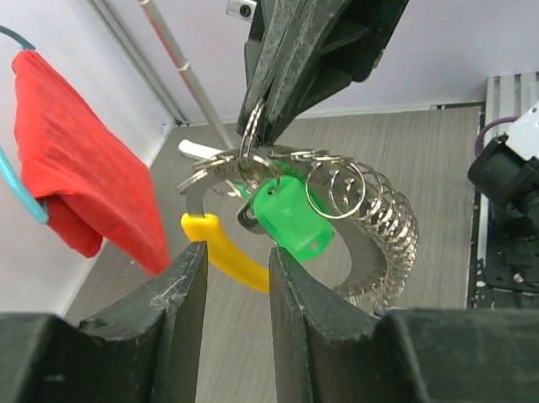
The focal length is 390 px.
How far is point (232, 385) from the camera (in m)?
0.56
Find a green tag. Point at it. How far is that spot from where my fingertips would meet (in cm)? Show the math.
Where the fingertips would meet: pixel (236, 252), depth ≈ 14.9 cm
Green tag: pixel (283, 210), depth ≈ 14.6 cm
Ahead = object depth − fingertip depth = 14.6 − 14.9 = -0.3 cm
Right of the fingertips ≈ 1.7 cm
Down from the fingertips ≈ -1.6 cm
Straight-line distance = √(ahead² + right² + down²) = √((-0.3)² + 1.7² + (-1.6)²) = 2.4 cm
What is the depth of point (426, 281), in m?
0.53
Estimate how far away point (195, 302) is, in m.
0.11
